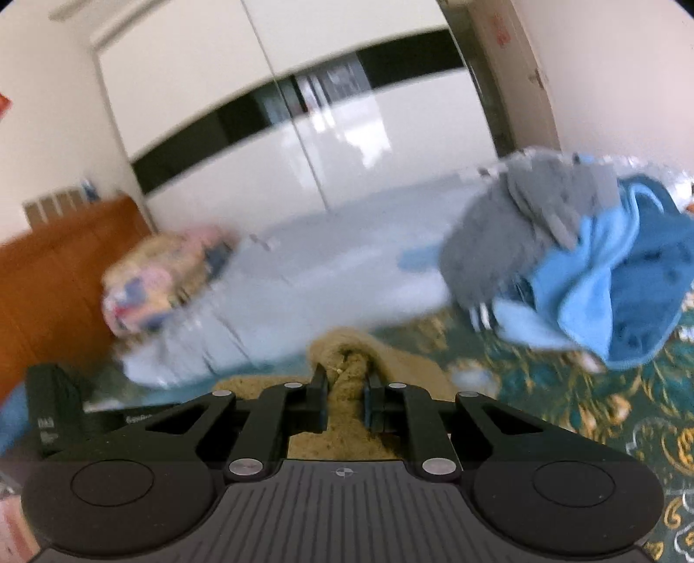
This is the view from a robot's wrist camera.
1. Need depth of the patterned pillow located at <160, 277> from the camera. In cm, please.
Approx. 103.8 cm
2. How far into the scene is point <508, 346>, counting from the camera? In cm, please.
Approx. 38.1 cm
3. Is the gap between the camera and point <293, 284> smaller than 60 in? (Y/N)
Y
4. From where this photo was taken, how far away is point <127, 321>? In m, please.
Approx. 1.080 m
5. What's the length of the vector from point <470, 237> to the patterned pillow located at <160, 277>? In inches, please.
Approx. 40.5 in
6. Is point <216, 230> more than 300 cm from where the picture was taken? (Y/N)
N
